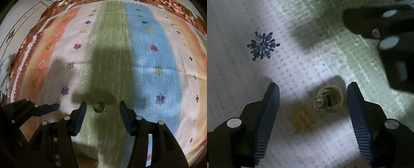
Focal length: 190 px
- What's the depth to the small gold ornament seen at (327, 99) in centimetres?
- 13cm
- Say the depth of the striped woven cloth seen at (234, 29). Give it in centimetres.
- 13cm
- Where along the depth axis is the point at (238, 39), counting from the camera in centimetres?
- 13cm
- How far would I have to move to get from the point at (410, 120) to the small gold ornament seen at (327, 99) in a straight line in centimetres?
- 7cm
- How much is the distance from the point at (306, 101) to the striped woven cloth seen at (234, 29) in centimetres?
- 8cm
- Distance of the point at (410, 120) from the lens in centimetres?
- 14cm
- Tell me the distance between the point at (238, 39) and the point at (227, 62). Give it in centimetres.
- 2cm
- Need depth of the point at (255, 5) from the camera. Give it in centimetres.
- 14cm
